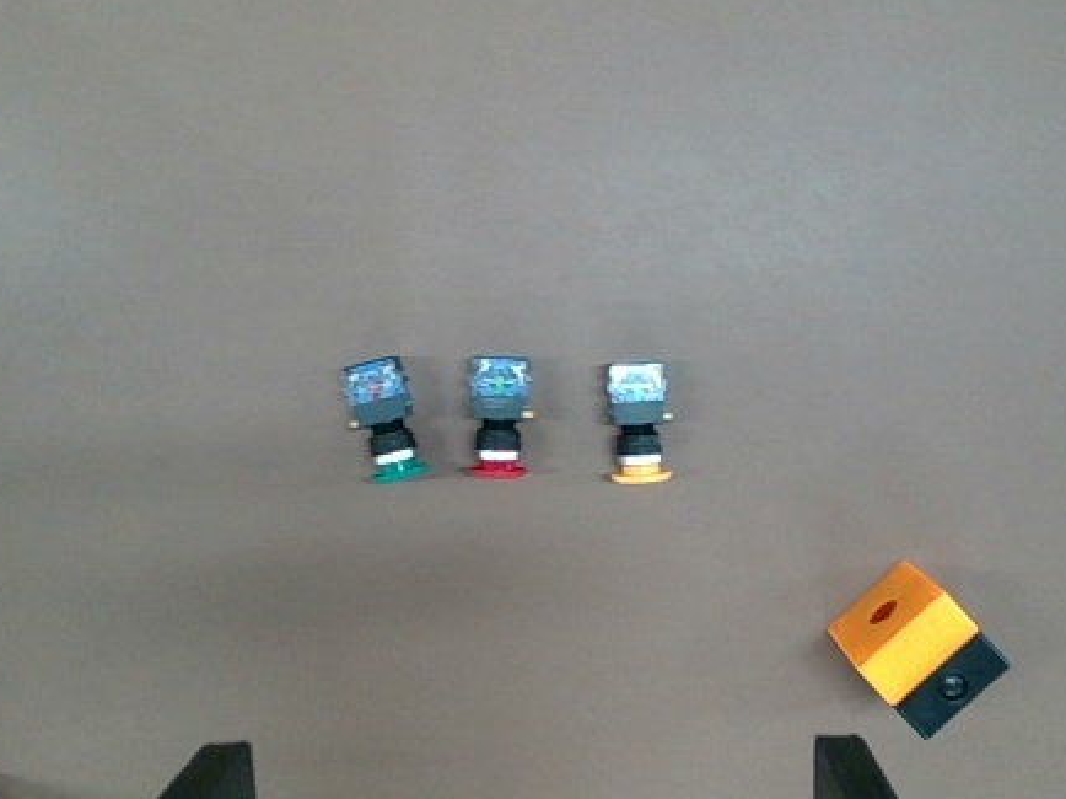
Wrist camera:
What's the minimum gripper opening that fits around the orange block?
It measures about 2.8 inches.
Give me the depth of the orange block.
Approximately 22.6 inches.
